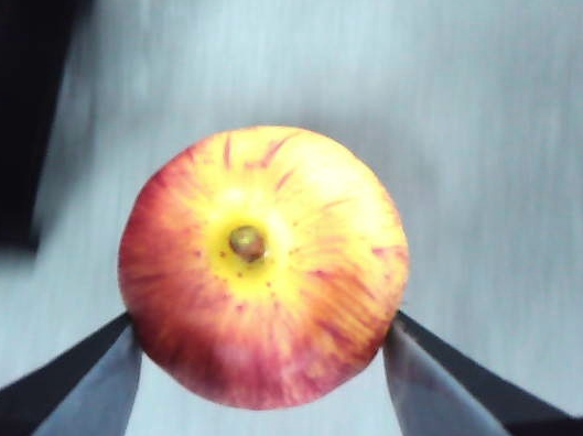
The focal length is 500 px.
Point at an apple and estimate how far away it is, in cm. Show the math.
Pixel: (263, 259)
Endpoints: (203, 395), (319, 135)
Size in the image = sqrt((319 - 203)^2 + (395 - 135)^2) = 285 px
Real size ≈ 6.3 cm
Depth = focal length * real size / size in the image = 500 * 6.3 / 285 = 11.1 cm
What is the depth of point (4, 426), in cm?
7.0
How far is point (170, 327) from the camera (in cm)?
10.4
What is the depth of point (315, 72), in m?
0.180
